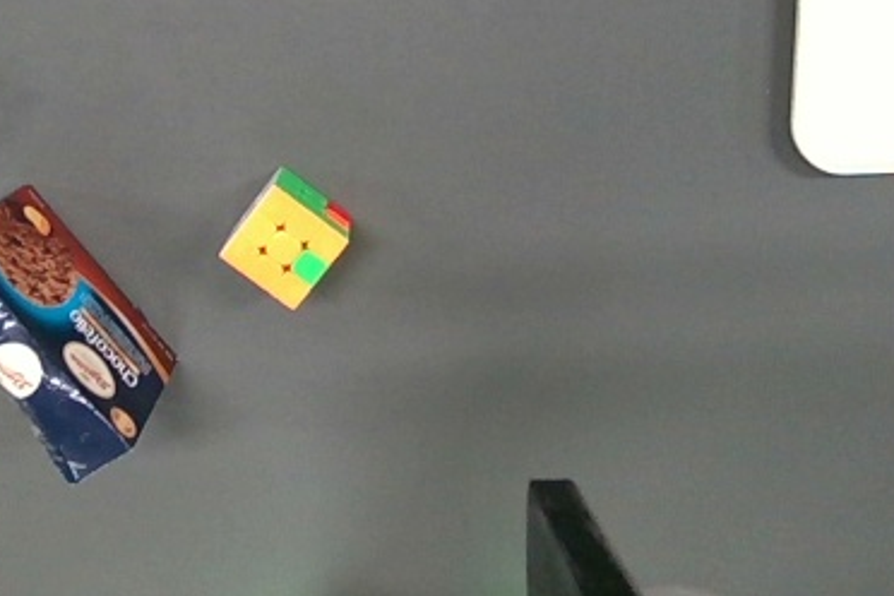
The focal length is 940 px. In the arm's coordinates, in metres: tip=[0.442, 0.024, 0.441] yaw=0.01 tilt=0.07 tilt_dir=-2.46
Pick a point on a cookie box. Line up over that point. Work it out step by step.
Cookie box: pixel (39, 332)
Spot straight below the gripper: (329, 131)
Offset right in the image ≈ -0.152 m
Offset up in the image ≈ -0.093 m
Image right, in the arm's axes = (cos(yaw), sin(yaw)) = (cos(0.01), sin(0.01)) = (1.000, 0.010)
Image up, in the arm's axes = (-sin(yaw), cos(yaw)) = (-0.010, 1.000)
Move = offset right × image right + offset up × image up = -0.152 × (1.000, 0.010) + (-0.093) × (-0.010, 1.000) = (-0.151, -0.095) m
Target = tip + move = (0.442, 0.024) + (-0.151, -0.095) = (0.291, -0.071) m
Length of the move = √((-0.151)² + (-0.095)²) = 0.178 m
Lined up to begin with (within 0.02 m)? 0.178 ≥ 0.02, so no
